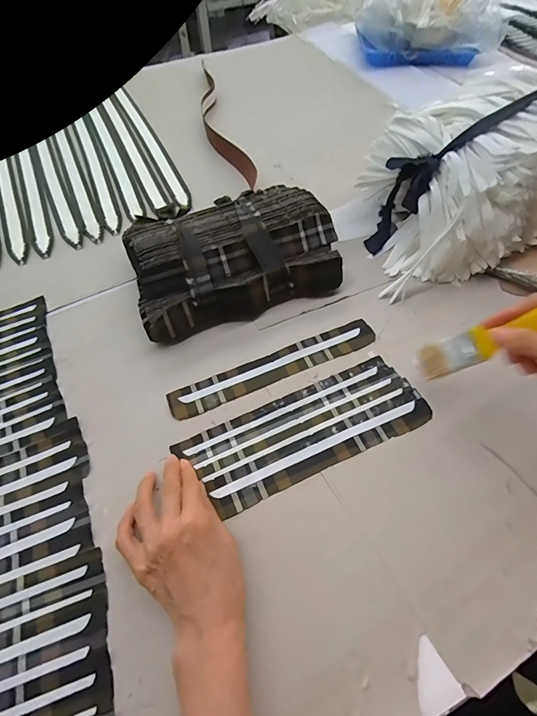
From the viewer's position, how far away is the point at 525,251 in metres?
0.516

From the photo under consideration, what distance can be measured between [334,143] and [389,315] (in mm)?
450

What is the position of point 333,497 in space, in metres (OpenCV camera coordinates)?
(0.063, 0.135, 0.367)

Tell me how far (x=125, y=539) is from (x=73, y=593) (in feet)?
0.210

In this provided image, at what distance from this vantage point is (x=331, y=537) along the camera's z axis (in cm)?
34.7

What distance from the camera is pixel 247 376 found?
450mm

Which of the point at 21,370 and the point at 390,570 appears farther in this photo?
the point at 21,370

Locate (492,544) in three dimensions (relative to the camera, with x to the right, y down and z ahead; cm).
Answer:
(19.9, 16.5, 33.5)

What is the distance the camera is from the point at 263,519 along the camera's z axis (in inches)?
14.02

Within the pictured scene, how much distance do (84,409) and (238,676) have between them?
11.91 inches

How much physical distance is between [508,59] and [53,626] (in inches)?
55.35

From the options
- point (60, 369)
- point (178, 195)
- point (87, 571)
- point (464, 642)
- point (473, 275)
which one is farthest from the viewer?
point (178, 195)

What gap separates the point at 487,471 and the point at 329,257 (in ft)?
1.011

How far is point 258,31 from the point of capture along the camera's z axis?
2.034 metres

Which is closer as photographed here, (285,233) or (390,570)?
(390,570)

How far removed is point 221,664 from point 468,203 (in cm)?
53.5

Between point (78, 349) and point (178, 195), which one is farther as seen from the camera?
point (178, 195)

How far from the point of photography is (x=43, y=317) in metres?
0.515

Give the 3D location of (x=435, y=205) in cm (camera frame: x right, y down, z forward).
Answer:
(22.2, -20.2, 50.0)

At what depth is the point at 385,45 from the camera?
0.947m

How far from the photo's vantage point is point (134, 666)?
11.73 inches

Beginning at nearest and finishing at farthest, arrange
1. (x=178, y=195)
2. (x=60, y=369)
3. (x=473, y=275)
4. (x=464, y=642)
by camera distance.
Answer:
(x=464, y=642), (x=60, y=369), (x=473, y=275), (x=178, y=195)

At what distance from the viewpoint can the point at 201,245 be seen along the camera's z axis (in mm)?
487
